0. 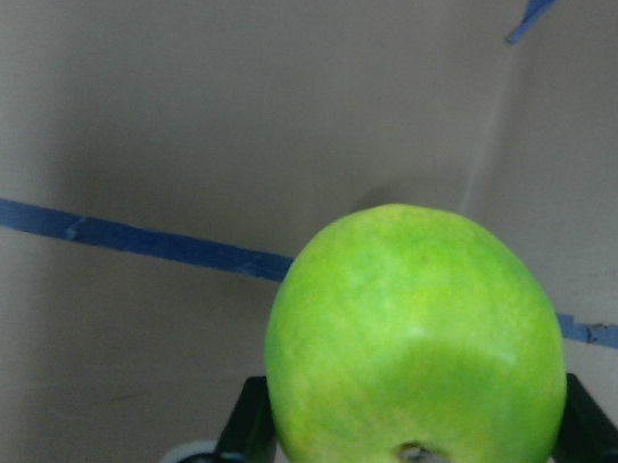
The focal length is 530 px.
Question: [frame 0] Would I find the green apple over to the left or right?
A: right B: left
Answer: A: right

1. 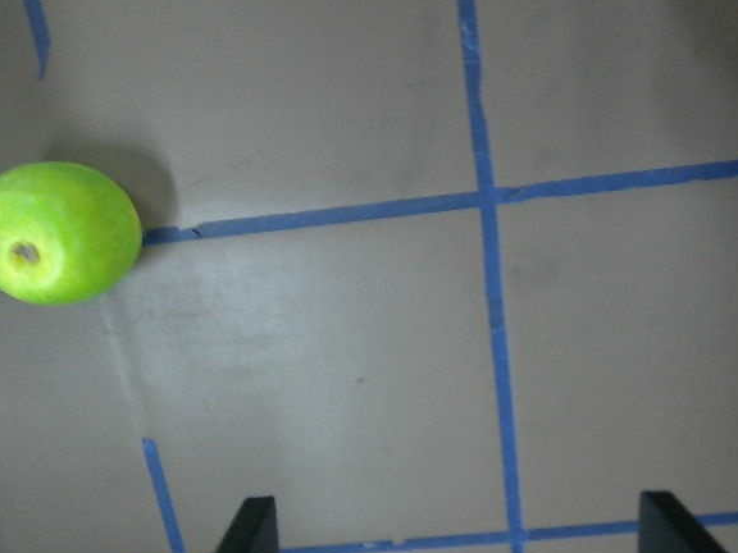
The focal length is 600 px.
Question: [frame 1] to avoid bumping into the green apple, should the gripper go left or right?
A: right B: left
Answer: A: right

